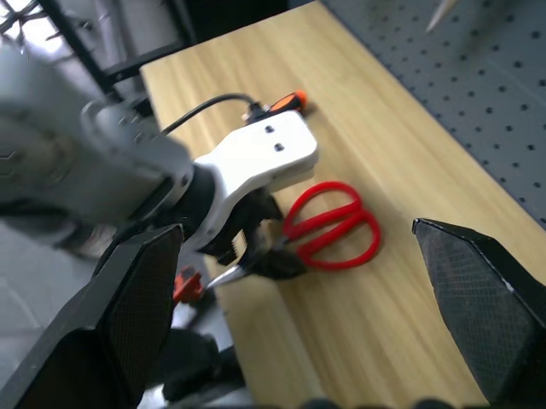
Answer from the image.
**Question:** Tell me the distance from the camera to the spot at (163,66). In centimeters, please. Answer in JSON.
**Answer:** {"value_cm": 50.2}

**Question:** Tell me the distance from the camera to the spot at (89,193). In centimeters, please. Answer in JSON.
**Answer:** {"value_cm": 16.7}

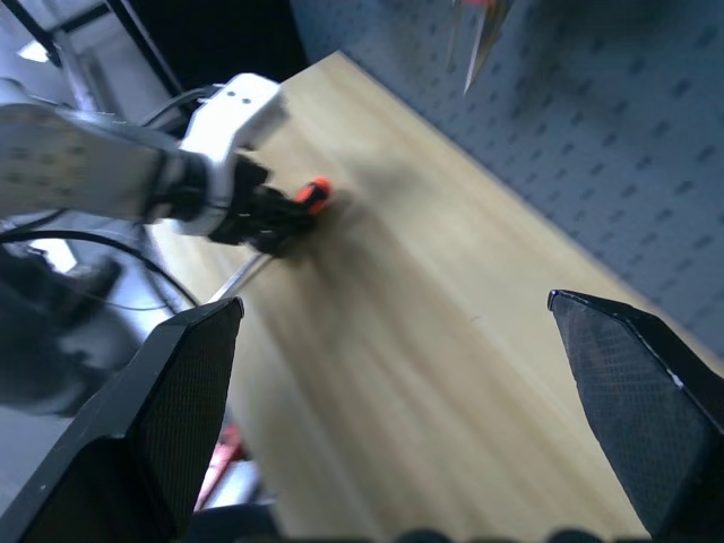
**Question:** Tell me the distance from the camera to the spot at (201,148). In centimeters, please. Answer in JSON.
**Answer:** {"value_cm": 30.6}

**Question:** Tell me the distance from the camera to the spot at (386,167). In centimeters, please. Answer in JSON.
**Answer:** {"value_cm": 43.1}

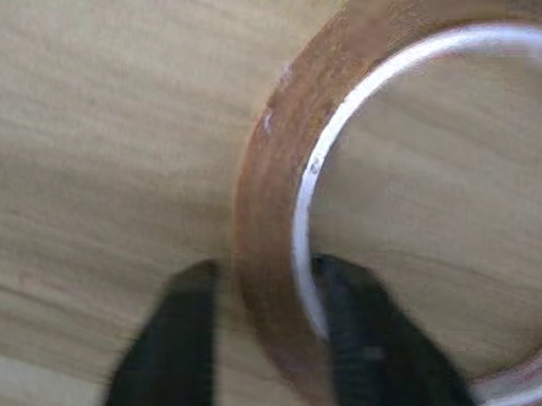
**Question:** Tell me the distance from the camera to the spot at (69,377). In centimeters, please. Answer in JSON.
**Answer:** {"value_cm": 10.6}

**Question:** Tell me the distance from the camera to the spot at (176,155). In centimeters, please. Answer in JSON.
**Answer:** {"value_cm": 10.7}

